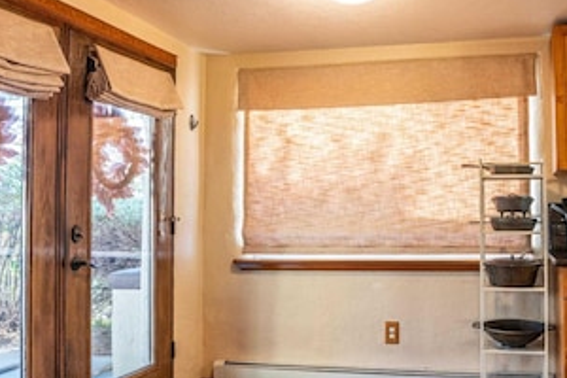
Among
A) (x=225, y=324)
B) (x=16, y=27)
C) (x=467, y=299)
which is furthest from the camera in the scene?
(x=225, y=324)

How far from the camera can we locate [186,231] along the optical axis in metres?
3.66

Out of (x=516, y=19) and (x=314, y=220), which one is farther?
(x=314, y=220)

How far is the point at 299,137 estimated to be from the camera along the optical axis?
3649mm

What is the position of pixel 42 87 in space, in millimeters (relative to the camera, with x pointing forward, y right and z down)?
(2549, -929, -393)

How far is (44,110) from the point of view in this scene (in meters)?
2.71

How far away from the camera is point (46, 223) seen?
2.68 meters

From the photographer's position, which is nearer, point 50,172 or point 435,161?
point 50,172

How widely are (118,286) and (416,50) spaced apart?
2.17m

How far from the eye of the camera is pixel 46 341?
8.73 ft

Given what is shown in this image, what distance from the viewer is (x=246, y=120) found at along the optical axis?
3813mm

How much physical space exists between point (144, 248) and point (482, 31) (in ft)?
7.47

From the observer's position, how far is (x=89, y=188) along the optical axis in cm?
293

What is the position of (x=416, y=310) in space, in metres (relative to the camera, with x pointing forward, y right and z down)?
(3.28, 0.82, 0.75)

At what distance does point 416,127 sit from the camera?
3355mm

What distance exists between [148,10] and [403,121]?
1.50m

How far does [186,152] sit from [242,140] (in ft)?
1.19

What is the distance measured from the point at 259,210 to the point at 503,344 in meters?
1.75

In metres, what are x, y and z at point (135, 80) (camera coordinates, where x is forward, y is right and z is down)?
(3.14, -0.72, -0.54)

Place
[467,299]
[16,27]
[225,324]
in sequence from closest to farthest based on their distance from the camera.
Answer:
[16,27], [467,299], [225,324]

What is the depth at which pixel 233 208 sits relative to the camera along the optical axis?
3796 mm

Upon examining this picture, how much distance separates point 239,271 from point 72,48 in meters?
1.59

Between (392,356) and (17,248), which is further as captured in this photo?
(392,356)
